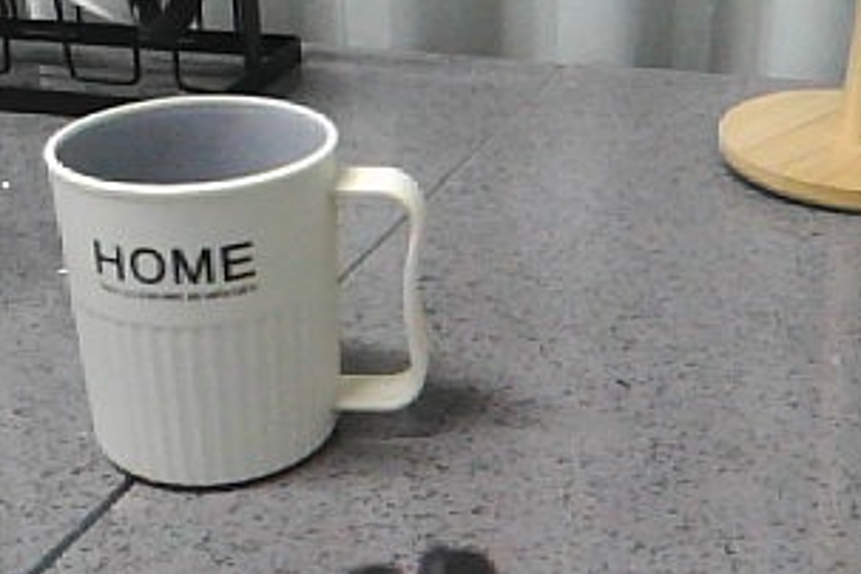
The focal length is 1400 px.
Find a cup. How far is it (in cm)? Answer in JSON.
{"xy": [194, 203], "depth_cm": 36.5}
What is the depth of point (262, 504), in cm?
40.1
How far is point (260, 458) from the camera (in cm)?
40.7
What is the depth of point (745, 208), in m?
0.59
